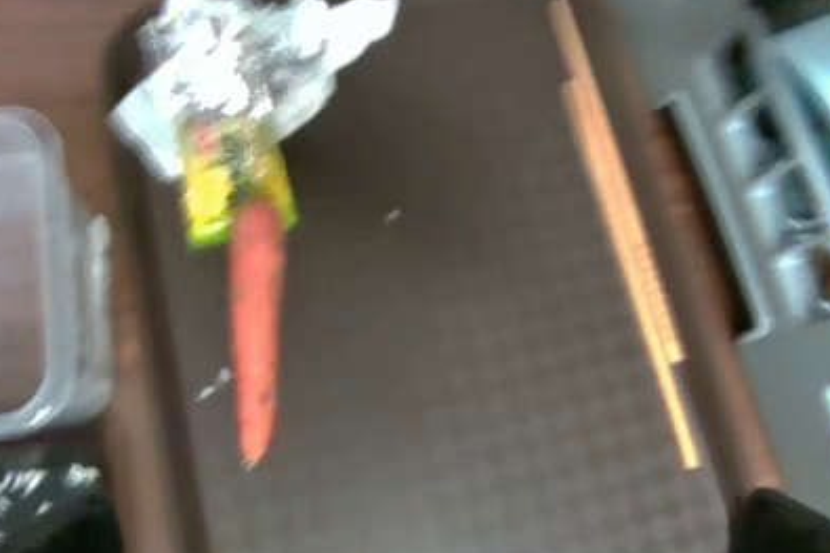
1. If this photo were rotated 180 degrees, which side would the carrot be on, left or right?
right
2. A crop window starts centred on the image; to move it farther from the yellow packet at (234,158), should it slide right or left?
right
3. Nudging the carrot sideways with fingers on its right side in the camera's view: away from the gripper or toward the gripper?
away from the gripper
